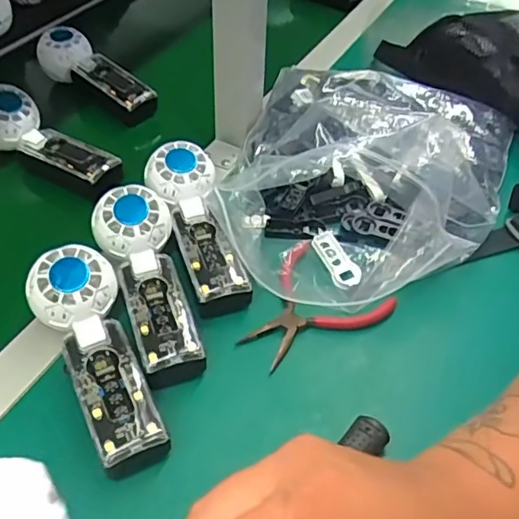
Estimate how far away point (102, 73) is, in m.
0.642
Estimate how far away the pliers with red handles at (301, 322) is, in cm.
44.9
